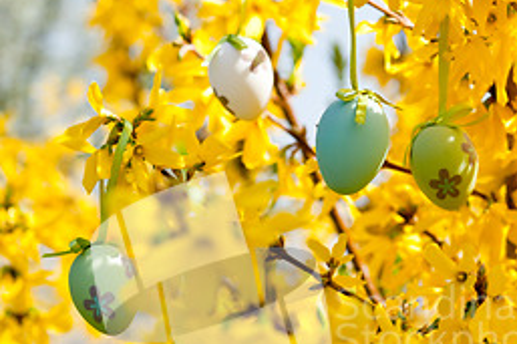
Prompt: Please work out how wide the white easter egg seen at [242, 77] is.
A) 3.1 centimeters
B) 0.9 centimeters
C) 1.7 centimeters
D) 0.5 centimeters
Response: A

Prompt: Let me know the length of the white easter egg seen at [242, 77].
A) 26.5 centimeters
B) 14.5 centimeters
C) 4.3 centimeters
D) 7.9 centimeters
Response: C

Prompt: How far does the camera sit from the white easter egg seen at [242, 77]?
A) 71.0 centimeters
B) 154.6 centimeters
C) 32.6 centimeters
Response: A

